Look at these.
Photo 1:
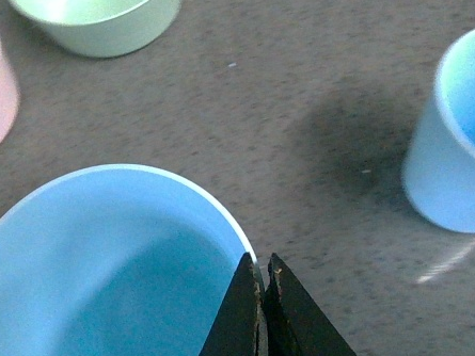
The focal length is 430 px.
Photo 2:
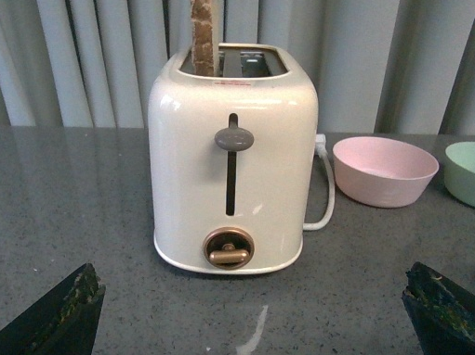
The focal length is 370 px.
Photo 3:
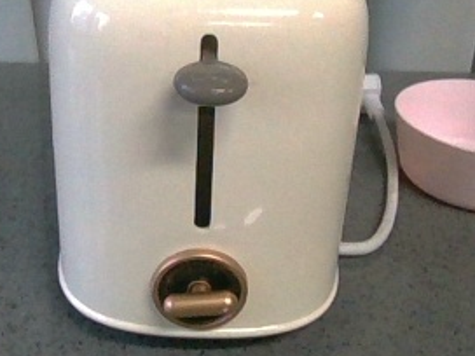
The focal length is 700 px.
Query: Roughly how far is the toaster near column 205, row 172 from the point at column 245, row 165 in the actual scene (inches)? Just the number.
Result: 0.6
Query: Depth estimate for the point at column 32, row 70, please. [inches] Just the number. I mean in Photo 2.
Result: 23.6
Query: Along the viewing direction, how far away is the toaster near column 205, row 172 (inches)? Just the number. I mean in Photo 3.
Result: 10.2
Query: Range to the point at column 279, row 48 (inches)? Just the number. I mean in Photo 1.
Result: 11.1
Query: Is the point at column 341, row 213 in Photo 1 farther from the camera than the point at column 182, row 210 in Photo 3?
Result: No.
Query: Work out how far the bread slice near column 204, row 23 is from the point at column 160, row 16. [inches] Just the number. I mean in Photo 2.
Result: 11.4
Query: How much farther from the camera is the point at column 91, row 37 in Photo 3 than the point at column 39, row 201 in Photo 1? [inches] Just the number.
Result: 5.1
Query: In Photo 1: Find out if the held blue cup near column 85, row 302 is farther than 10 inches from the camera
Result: No.
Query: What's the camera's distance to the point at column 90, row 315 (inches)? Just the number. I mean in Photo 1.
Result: 6.1
